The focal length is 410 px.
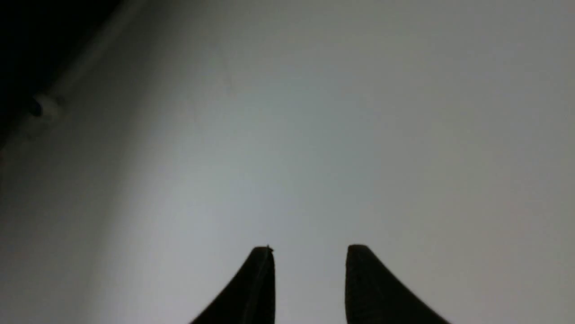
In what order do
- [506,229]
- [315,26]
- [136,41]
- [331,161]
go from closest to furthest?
[506,229], [331,161], [315,26], [136,41]

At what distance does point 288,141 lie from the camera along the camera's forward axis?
1.239 feet

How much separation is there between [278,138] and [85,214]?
9.87 inches

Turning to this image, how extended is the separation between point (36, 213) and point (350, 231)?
1.330 ft

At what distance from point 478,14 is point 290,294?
27.7cm

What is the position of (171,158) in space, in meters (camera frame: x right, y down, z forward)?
(-0.132, -0.012, 0.434)

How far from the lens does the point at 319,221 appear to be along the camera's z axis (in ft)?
1.112

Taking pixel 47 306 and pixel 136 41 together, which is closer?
pixel 47 306

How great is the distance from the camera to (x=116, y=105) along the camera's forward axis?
1.642 ft

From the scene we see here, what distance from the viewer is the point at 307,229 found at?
0.341m

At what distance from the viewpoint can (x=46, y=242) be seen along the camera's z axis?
1.572ft

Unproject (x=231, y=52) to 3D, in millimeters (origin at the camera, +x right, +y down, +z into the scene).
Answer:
(-71, -128, 447)

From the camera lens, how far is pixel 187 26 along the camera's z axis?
0.491 m

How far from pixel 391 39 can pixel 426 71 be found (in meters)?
0.048

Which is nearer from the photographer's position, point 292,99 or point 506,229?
point 506,229

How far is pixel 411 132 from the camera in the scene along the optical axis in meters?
0.329

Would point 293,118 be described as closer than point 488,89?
No

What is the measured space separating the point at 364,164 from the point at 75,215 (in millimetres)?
344

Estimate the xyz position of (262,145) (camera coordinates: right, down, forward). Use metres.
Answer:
(-0.032, -0.023, 0.389)

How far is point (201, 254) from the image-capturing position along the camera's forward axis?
1.244ft

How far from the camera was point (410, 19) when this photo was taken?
0.366m

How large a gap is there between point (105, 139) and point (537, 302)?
18.22 inches

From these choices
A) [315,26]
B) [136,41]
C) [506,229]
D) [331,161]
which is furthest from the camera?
[136,41]
